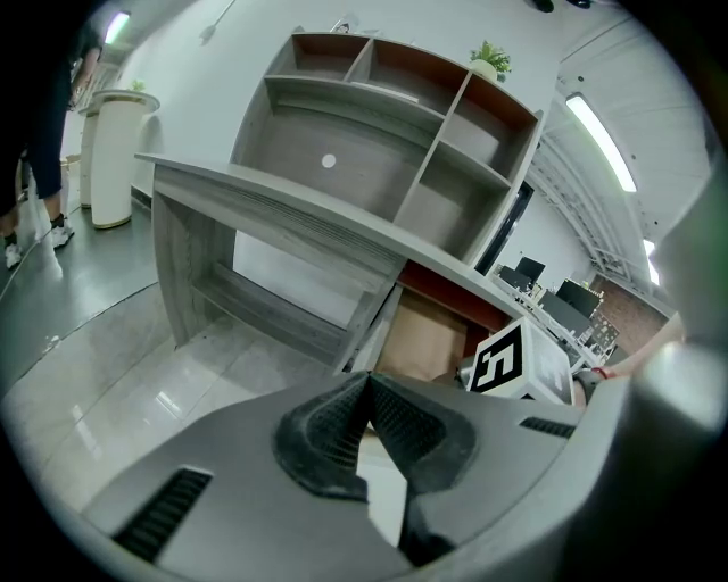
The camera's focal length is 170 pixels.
[request] What is the distance between the camera and the drawer near (423, 338)? A rough figure will do.
[reply] The distance between the lens and the drawer near (423, 338) is 28 cm.
[request] Is pixel (363, 275) nearer the camera than pixel (261, 185), or is it the reverse?
[reply] From the camera's viewpoint, the closer of pixel (363, 275) and pixel (261, 185) is pixel (261, 185).
[request] Compute the depth of pixel (441, 404) in camera coordinates. A rough figure will do.
[reply] The depth of pixel (441, 404) is 7 cm.
[request] Assess if pixel (435, 314) is at a larger distance from the camera than pixel (452, 150).
[reply] No.
